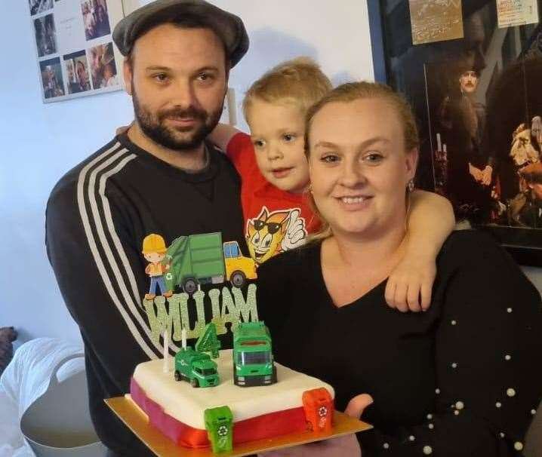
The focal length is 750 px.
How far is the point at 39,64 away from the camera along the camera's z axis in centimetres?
216

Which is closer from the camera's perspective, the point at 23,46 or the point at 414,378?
the point at 414,378

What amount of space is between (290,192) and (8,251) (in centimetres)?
171

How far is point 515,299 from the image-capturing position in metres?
0.93

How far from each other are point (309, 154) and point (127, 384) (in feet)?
1.41

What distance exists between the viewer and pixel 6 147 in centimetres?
246

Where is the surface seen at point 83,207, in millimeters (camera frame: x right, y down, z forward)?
(-281, -31, 1117)

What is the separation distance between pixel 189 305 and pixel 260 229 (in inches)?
6.5

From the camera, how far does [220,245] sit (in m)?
1.14

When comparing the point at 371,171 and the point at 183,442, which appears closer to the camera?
the point at 183,442

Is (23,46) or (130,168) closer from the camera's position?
(130,168)

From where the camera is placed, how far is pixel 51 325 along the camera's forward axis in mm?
2396

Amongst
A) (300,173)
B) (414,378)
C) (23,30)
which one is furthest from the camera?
(23,30)

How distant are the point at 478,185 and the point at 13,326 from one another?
1.91 m

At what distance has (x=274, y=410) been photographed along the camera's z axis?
83 cm

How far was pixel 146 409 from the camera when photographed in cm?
91

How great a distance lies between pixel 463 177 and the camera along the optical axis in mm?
1246

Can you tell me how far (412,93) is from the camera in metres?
1.28

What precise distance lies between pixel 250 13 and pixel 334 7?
22cm

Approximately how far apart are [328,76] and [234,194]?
0.33m

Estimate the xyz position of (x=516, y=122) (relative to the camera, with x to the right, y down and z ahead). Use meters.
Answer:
(0.38, -0.16, 1.15)

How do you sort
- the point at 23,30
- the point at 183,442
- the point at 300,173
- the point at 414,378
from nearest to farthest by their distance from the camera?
the point at 183,442 → the point at 414,378 → the point at 300,173 → the point at 23,30

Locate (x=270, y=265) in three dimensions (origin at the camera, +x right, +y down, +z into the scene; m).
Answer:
(0.00, 0.06, 1.14)
